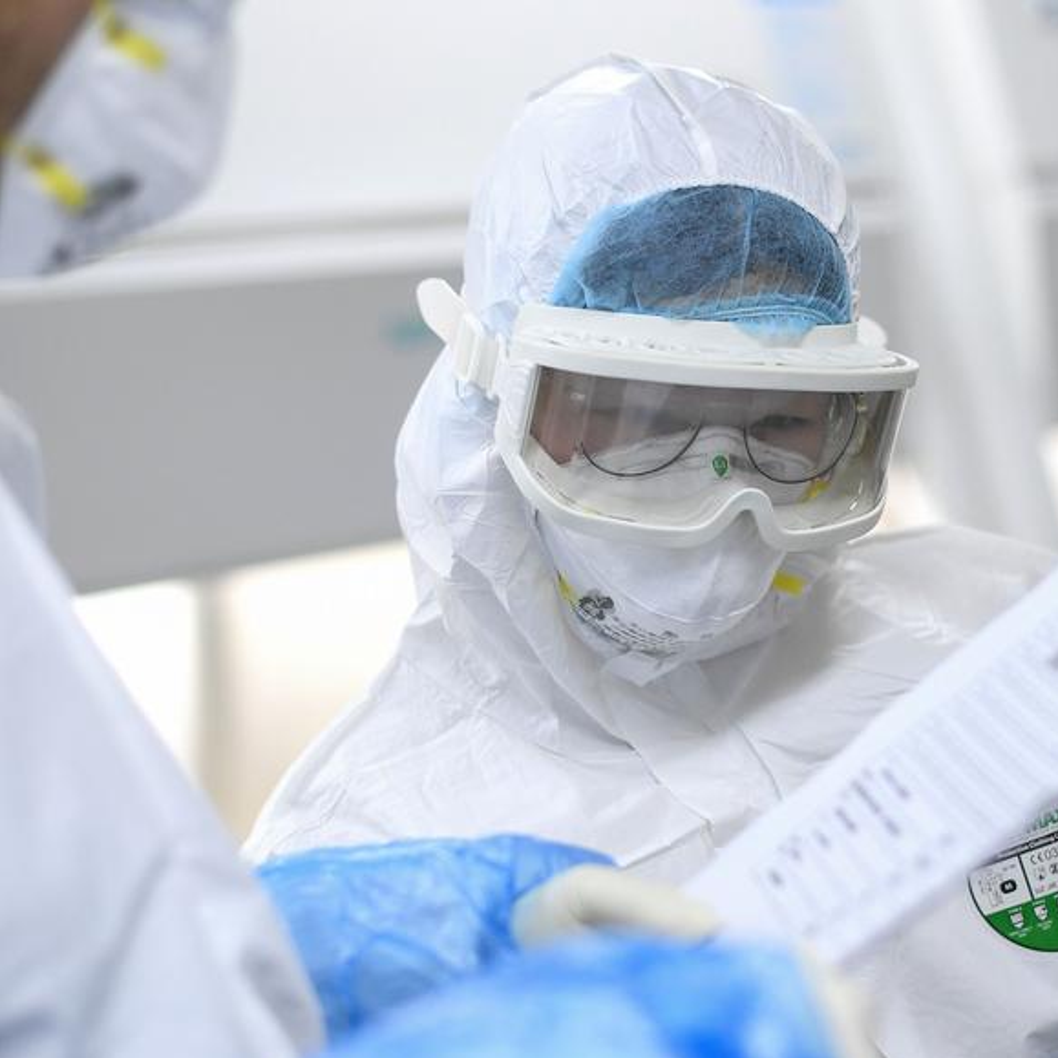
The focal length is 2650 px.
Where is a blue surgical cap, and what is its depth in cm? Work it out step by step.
Location: (709, 260)
Endpoints: (571, 253), (846, 267)
Span in the image = √((846 - 571)² + (267 - 253)²) = 275 px
Real span ≈ 12.4 cm
Depth = focal length · real span / span in the image = 2650 · 12.4 / 275 = 119.5 cm
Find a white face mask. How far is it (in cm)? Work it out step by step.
Location: (675, 589)
Endpoints: (560, 585), (803, 592)
Span in the image = √((803 - 560)² + (592 - 585)²) = 243 px
Real span ≈ 11.1 cm
Depth = focal length · real span / span in the image = 2650 · 11.1 / 243 = 121.0 cm
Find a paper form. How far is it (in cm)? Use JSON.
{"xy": [1049, 693], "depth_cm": 96.7}
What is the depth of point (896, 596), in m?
1.320
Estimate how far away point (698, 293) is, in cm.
117.9
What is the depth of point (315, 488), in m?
1.639
